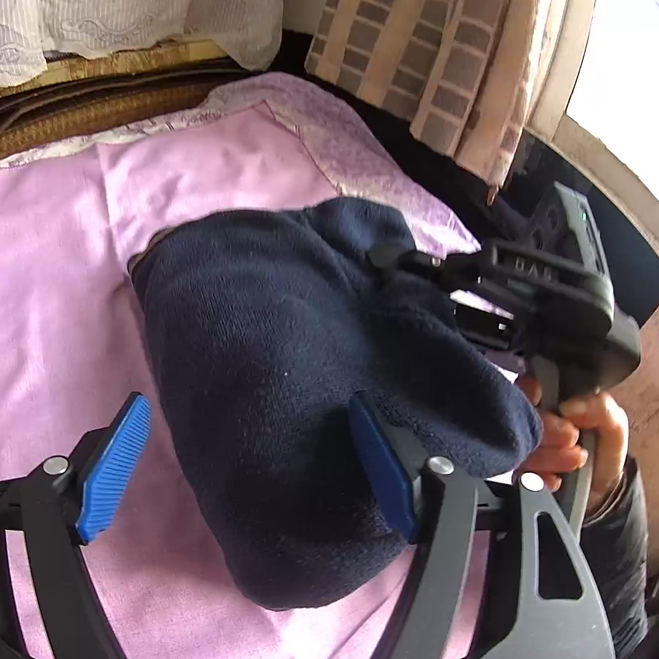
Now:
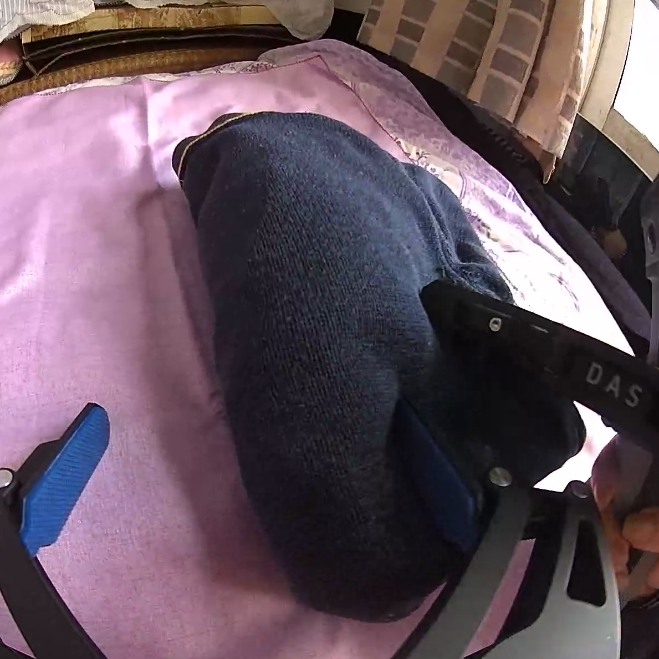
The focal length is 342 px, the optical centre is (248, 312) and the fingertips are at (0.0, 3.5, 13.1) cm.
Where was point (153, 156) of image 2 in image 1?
[116, 242]
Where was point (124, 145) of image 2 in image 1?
[90, 231]
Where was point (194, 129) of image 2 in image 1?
[150, 205]
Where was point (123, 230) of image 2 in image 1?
[101, 324]
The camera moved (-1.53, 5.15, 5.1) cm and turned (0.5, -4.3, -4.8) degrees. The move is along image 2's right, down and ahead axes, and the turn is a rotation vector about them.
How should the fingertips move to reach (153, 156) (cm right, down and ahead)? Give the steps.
In image 1: (116, 242)
Lens distortion: too large to triangulate
Estimated depth: about 23.6 cm
Right of the camera: about -7.3 cm
Down from the camera: about -12.0 cm
From the fingertips = (right, down, depth) - fingertips = (-7.3, -12.0, 23.6) - (0.0, 3.5, 13.1) = (-7.3, -15.5, 10.5) cm
If I closed now, would that point be between the fingertips? no
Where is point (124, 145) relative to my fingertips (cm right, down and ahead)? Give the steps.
In image 1: (90, 231)
Lens distortion: too large to triangulate
Estimated depth: about 23.7 cm
Right of the camera: about -9.9 cm
Down from the camera: about -13.4 cm
From the fingertips = (right, down, depth) - fingertips = (-9.9, -13.4, 23.7) - (0.0, 3.5, 13.1) = (-9.9, -16.9, 10.6) cm
If I closed now, would that point be between the fingertips? no
